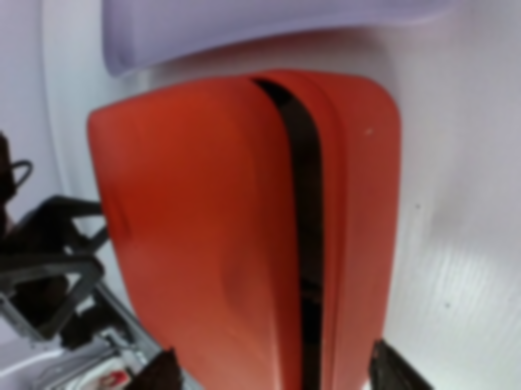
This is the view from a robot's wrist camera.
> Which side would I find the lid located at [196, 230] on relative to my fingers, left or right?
Left
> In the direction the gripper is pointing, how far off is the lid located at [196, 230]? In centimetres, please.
~3.9 centimetres
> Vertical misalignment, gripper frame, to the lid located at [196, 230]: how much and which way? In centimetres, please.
Up 3.1 centimetres
